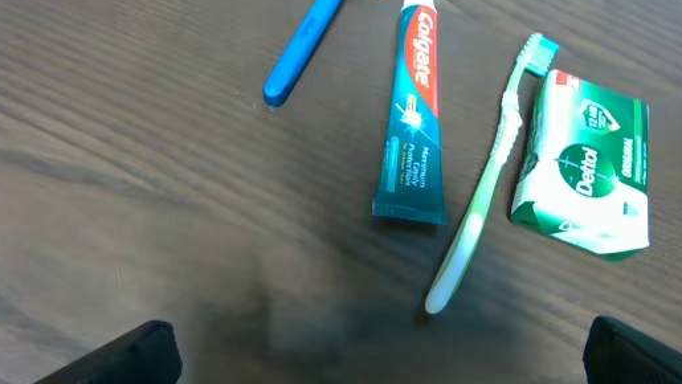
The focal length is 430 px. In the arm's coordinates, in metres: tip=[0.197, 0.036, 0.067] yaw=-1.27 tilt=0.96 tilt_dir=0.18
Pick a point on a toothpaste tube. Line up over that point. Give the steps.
Toothpaste tube: pixel (411, 192)
Going straight down, the gripper lands at: (332, 374)
Gap right in the image ≈ 0.031 m
Gap up in the image ≈ 0.076 m
Image right, in the arm's axes = (cos(yaw), sin(yaw)) = (cos(-1.27), sin(-1.27)) = (0.296, -0.955)
Image up, in the arm's axes = (-sin(yaw), cos(yaw)) = (0.955, 0.296)
Move = gap right * image right + gap up * image up = 0.031 * (0.296, -0.955) + 0.076 * (0.955, 0.296) = (0.082, -0.007) m
New position = tip + move = (0.197, 0.036) + (0.082, -0.007) = (0.279, 0.029) m
Length of the move = sqrt(0.082^2 + (-0.007)^2) = 0.082 m
Lined up to begin with (within 0.02 m)? 0.082 >= 0.02, so no
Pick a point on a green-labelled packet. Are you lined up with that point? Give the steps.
Green-labelled packet: pixel (582, 192)
Going straight down, the gripper lands at: (332, 374)
Gap right in the image ≈ 0.102 m
Gap up in the image ≈ 0.073 m
Image right, in the arm's axes = (cos(yaw), sin(yaw)) = (cos(-1.27), sin(-1.27)) = (0.296, -0.955)
Image up, in the arm's axes = (-sin(yaw), cos(yaw)) = (0.955, 0.296)
Move = gap right * image right + gap up * image up = 0.102 * (0.296, -0.955) + 0.073 * (0.955, 0.296) = (0.100, -0.076) m
New position = tip + move = (0.197, 0.036) + (0.100, -0.076) = (0.297, -0.040) m
Length of the move = sqrt(0.100^2 + (-0.076)^2) = 0.126 m
Lined up (within 0.02 m)? 0.126 >= 0.02, so no
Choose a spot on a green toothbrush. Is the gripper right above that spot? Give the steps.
Green toothbrush: pixel (540, 49)
Going straight down, the gripper lands at: (332, 374)
Gap right in the image ≈ 0.113 m
Gap up in the image ≈ 0.179 m
Image right, in the arm's axes = (cos(yaw), sin(yaw)) = (cos(-1.27), sin(-1.27)) = (0.296, -0.955)
Image up, in the arm's axes = (-sin(yaw), cos(yaw)) = (0.955, 0.296)
Move = gap right * image right + gap up * image up = 0.113 * (0.296, -0.955) + 0.179 * (0.955, 0.296) = (0.204, -0.055) m
New position = tip + move = (0.197, 0.036) + (0.204, -0.055) = (0.401, -0.019) m
Length of the move = sqrt(0.204^2 + (-0.055)^2) = 0.211 m
Lined up (within 0.02 m)? 0.211 >= 0.02, so no
